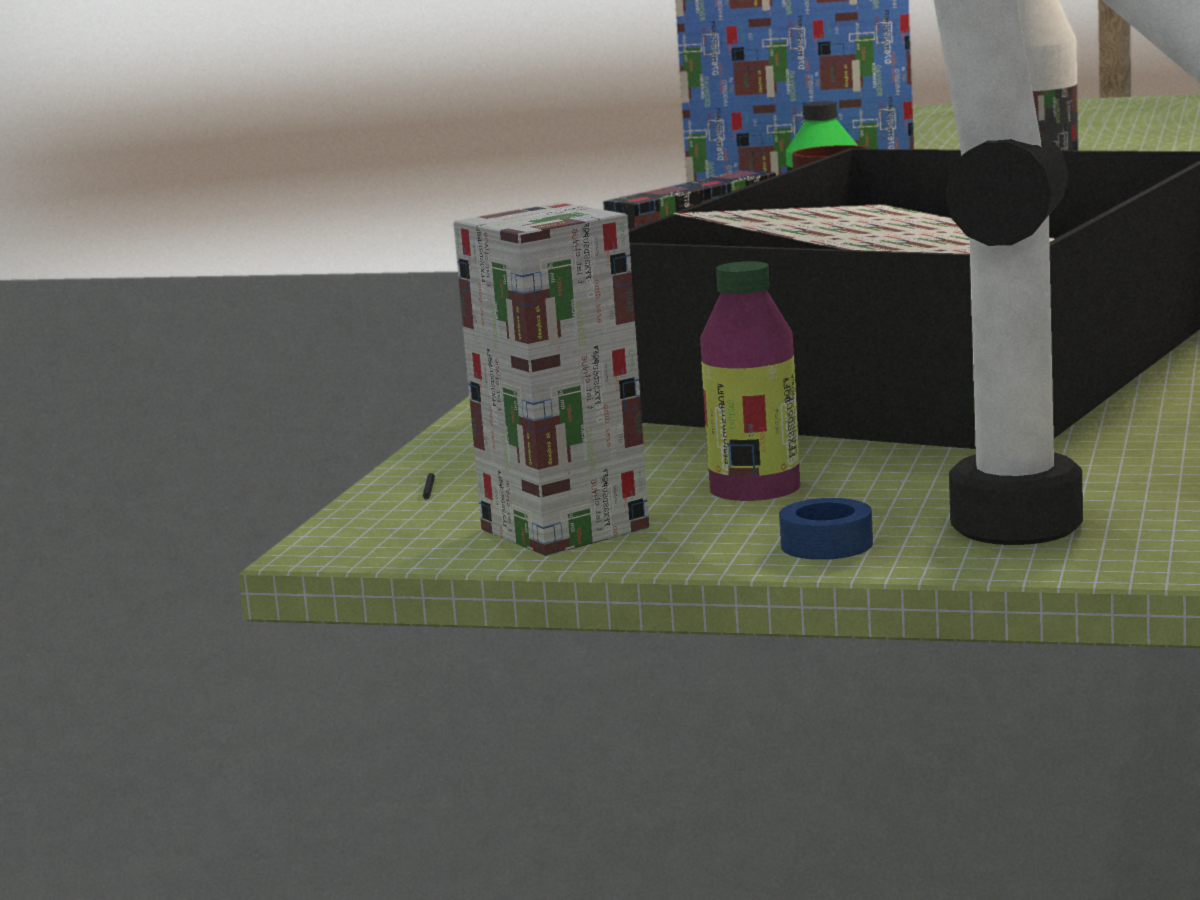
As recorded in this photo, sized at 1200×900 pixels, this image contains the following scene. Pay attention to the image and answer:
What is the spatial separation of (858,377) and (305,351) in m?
4.330

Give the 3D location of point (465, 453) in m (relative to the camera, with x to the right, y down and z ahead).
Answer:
(-0.087, 0.002, 1.459)

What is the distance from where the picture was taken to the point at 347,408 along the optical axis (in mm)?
5036

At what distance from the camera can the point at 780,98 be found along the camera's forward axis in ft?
6.824

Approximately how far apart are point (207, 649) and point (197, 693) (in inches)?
7.57

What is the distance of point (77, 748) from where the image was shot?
10.527 ft

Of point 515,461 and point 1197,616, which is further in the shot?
point 515,461

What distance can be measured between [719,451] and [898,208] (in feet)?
1.630

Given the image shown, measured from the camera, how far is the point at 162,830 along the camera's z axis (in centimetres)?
291.6

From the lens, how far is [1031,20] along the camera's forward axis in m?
1.831

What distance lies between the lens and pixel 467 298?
1.252 meters

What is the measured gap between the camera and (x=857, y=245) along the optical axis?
58.00 inches

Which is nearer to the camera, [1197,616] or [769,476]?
[1197,616]

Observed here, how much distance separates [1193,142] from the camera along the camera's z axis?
8.191 feet

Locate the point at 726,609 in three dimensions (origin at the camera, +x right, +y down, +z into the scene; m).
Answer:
(0.066, 0.083, 1.180)

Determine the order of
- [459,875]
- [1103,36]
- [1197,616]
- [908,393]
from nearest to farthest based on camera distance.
[1197,616], [908,393], [459,875], [1103,36]

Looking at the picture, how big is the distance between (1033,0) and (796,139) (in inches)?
10.57

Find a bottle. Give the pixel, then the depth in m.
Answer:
[749, 389], 1.294 m
